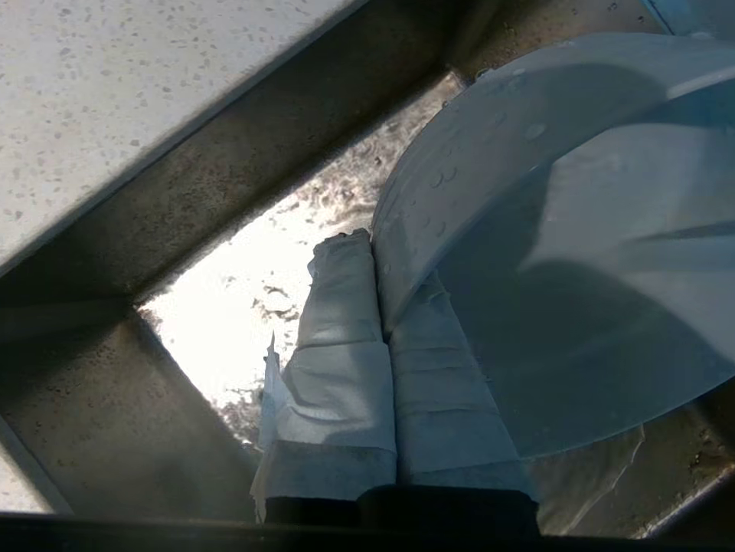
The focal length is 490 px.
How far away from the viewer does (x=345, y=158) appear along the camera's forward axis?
0.47m

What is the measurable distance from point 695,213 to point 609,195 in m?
0.03

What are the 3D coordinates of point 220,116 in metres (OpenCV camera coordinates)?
(-0.080, -0.086, 0.262)

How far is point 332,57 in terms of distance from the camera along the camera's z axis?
0.30 metres

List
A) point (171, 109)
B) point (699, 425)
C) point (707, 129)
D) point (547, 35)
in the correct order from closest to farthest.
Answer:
point (707, 129)
point (171, 109)
point (547, 35)
point (699, 425)

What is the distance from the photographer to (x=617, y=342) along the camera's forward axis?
0.567ft

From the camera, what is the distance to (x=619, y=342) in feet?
0.57

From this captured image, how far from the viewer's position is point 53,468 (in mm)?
251

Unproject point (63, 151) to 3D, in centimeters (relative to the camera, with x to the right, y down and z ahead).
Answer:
(-15.5, -6.4, 23.9)

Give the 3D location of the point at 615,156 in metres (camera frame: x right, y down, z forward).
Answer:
(0.070, -0.034, 0.147)

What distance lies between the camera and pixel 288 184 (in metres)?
0.47

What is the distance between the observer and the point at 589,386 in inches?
6.80

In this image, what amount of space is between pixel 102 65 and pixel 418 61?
0.896 feet

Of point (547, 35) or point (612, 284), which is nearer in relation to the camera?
point (612, 284)

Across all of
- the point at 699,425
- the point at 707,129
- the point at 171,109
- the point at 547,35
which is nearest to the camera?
the point at 707,129

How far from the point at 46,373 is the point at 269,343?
207 millimetres

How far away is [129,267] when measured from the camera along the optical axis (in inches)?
14.85

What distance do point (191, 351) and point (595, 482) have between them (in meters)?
0.43

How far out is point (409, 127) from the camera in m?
0.48

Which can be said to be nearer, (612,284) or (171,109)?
(612,284)

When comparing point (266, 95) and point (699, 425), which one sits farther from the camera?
point (699, 425)

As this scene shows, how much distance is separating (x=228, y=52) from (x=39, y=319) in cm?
21.6

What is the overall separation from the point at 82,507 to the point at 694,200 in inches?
11.97
